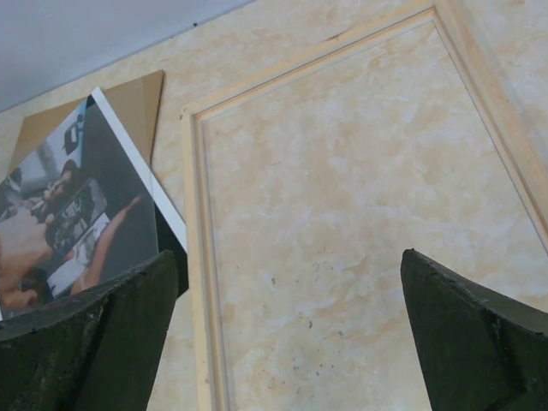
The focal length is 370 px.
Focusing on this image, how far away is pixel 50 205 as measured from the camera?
0.555m

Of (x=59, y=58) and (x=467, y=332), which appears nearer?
(x=467, y=332)

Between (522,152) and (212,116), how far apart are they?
34.9cm

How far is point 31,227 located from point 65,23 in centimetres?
31.4

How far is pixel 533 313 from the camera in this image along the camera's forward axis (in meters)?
0.083

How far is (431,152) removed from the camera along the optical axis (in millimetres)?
340

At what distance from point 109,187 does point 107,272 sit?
121mm

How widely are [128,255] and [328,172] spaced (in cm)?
25.9

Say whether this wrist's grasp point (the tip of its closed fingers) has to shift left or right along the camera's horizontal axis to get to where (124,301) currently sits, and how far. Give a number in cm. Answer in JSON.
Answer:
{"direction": "left", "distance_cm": 4.7}

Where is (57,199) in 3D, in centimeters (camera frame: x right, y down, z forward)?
(-31.1, -0.8, 55.2)

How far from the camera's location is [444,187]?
32.3 cm

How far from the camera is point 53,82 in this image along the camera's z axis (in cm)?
68.8

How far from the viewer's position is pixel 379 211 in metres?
0.342

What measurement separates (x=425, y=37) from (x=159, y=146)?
0.351 metres

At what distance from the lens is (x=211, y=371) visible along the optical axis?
34.5 centimetres

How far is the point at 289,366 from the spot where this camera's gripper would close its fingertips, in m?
0.218

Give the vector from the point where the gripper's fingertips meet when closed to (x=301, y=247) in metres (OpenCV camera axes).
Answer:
(0.022, 0.020, 0.215)

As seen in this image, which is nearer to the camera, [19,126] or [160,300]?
[160,300]

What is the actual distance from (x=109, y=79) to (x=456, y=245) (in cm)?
57.1

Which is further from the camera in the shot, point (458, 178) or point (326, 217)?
point (326, 217)

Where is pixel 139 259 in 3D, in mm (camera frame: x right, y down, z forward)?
(-157, 63, 445)

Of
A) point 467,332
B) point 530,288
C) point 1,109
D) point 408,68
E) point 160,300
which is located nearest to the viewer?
point 467,332

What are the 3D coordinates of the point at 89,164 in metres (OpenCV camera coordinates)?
(-0.264, -0.058, 0.549)

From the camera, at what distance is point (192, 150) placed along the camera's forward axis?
458 millimetres

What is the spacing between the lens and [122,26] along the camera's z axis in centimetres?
59.3

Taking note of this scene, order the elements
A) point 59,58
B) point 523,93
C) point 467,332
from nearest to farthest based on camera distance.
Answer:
point 467,332 < point 523,93 < point 59,58

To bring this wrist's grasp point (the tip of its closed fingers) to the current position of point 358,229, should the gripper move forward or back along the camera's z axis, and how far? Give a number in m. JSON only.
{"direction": "forward", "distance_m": 0.196}
